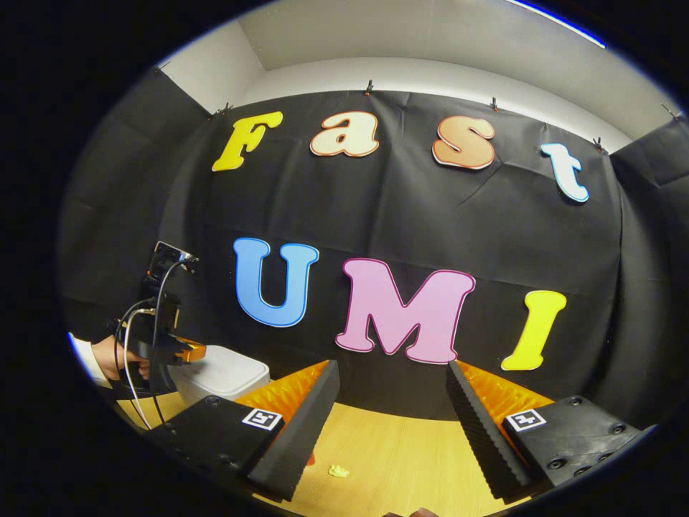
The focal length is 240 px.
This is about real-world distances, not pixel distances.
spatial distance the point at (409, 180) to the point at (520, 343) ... 726 mm
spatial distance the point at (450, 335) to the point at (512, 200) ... 538 mm
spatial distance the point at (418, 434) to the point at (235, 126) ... 1788 mm
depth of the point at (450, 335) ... 617 mm
